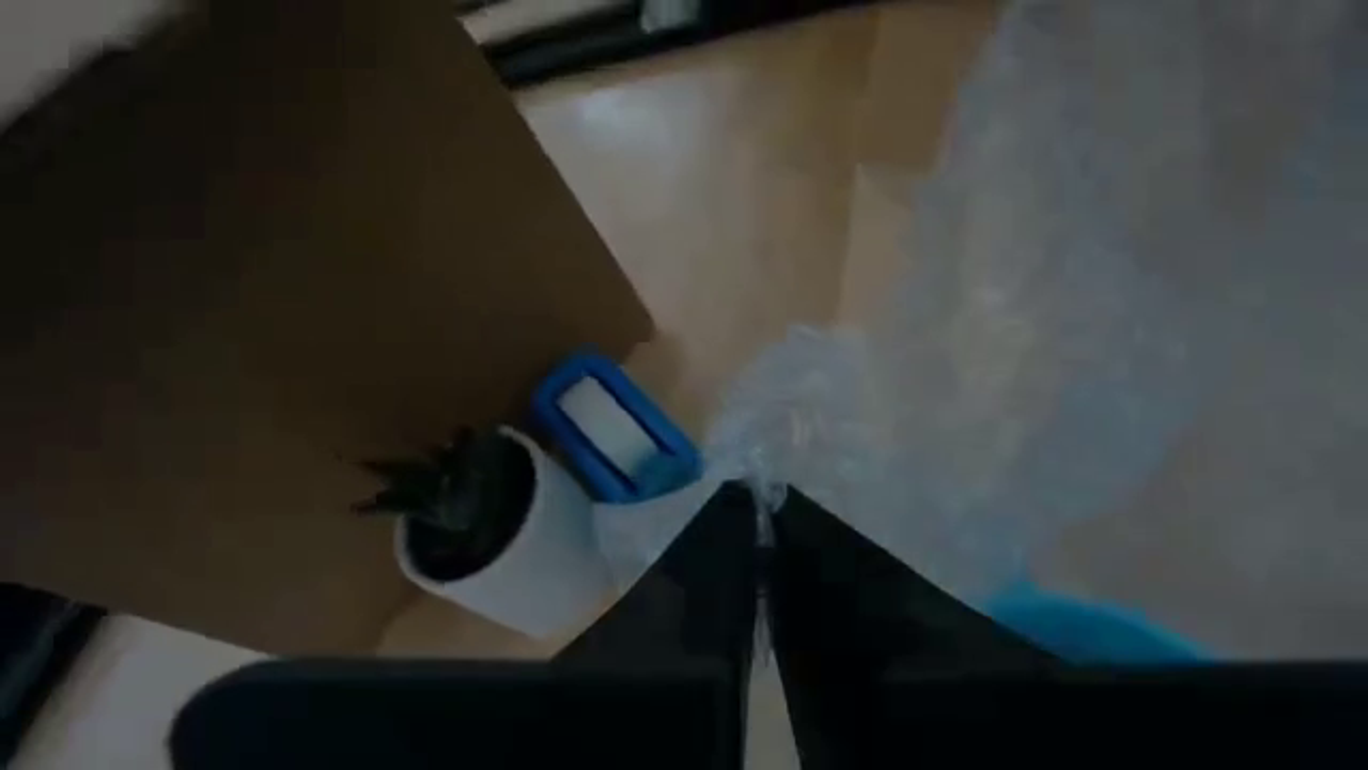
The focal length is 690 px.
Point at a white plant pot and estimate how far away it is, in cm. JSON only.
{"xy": [543, 584], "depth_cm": 29.4}
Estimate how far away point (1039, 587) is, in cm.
25.7
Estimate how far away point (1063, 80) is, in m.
0.40
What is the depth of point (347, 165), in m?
0.25
